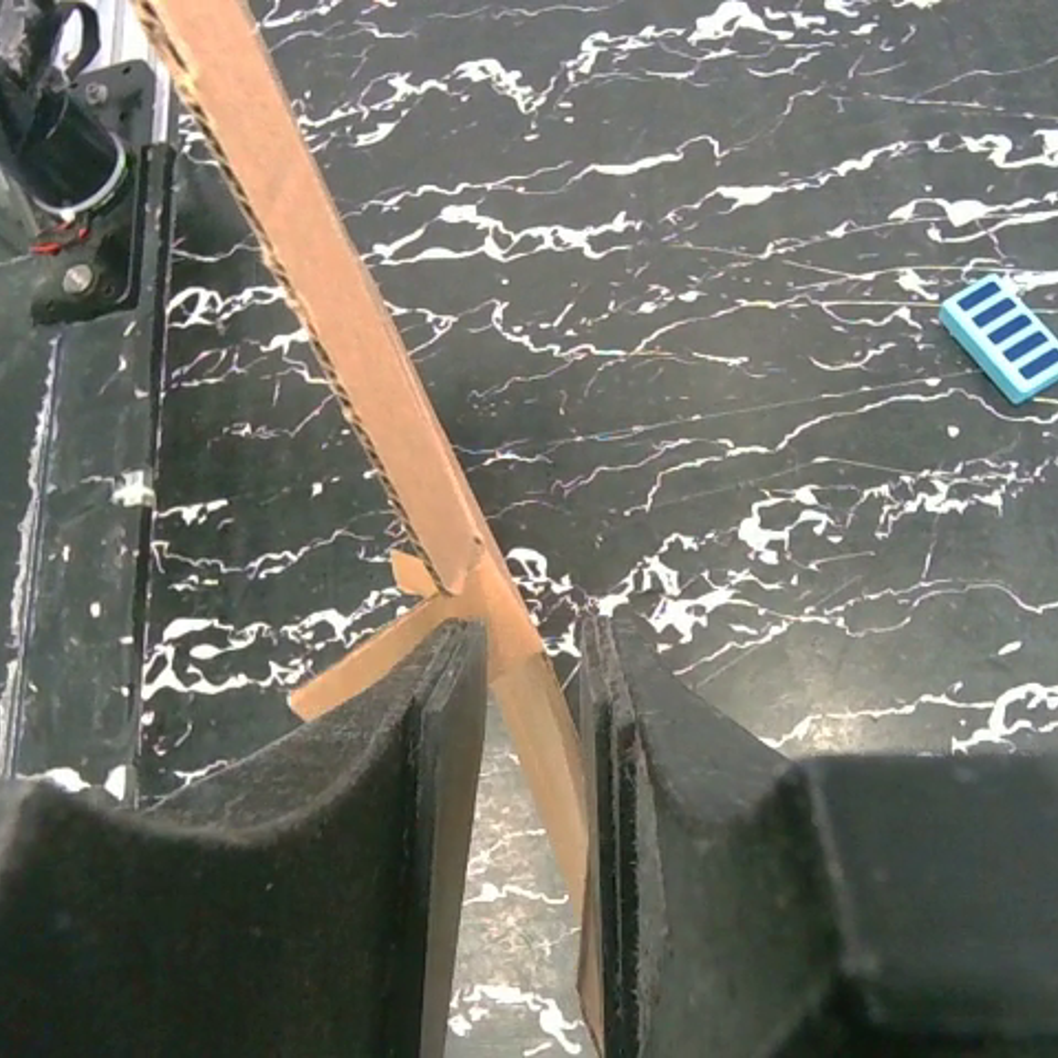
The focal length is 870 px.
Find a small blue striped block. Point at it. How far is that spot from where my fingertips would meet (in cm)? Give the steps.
Where the fingertips would meet: pixel (527, 635), depth ≈ 14.9 cm
Small blue striped block: pixel (1021, 353), depth ≈ 39.0 cm
Ahead = object depth − fingertip depth = 39.0 − 14.9 = 24.1 cm
Right of the fingertips ≈ 21.1 cm
Down from the fingertips ≈ -10.0 cm
Straight-line distance = √(ahead² + right² + down²) = √(24.1² + 21.1² + (-10.0)²) = 33.6 cm
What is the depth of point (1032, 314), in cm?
39.5
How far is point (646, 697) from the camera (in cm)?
10.2
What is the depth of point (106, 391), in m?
0.509
